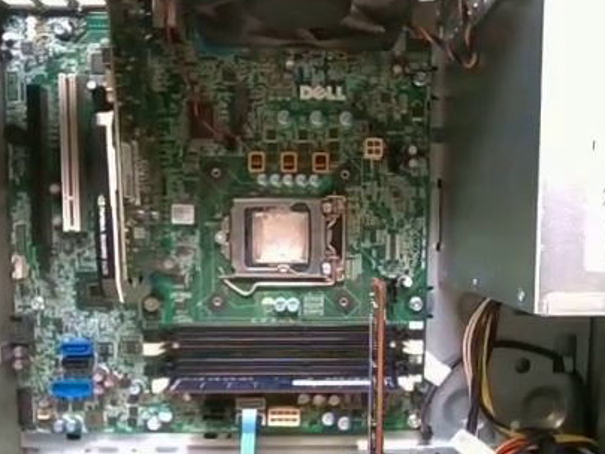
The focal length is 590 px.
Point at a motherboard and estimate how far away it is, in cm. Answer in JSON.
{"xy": [214, 200], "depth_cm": 34.5}
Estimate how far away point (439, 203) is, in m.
0.36
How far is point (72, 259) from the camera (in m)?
0.34
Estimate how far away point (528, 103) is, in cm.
21.8
